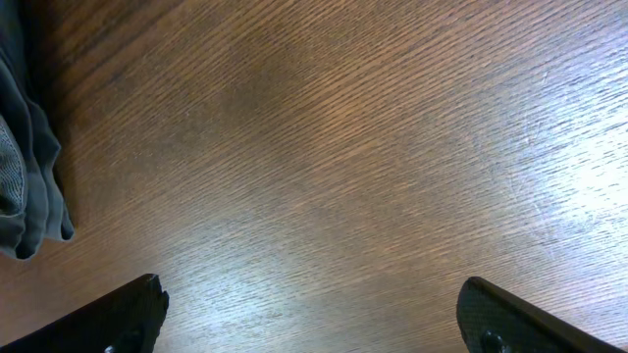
Say how far the tool tip is from the grey cloth at (33, 214). A rough figure will do. Answer in a sentence. -> From the fingertips, the distance to the grey cloth at (33, 214) comes to 9 inches.
